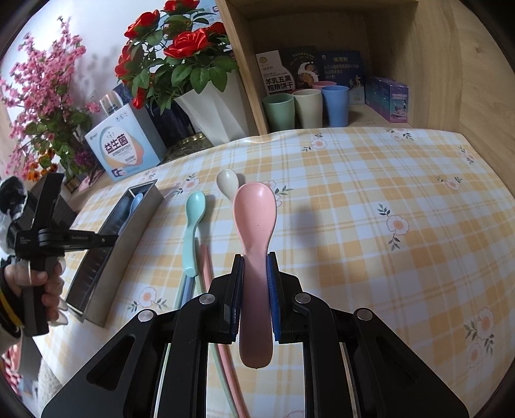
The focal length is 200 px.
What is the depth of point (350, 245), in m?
0.197
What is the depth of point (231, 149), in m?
0.411
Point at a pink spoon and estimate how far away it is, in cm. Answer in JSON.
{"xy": [254, 219], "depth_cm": 15.7}
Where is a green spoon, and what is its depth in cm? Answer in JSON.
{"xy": [193, 219], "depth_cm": 28.2}
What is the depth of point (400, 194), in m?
0.222
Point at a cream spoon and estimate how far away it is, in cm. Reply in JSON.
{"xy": [227, 183], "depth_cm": 31.6}
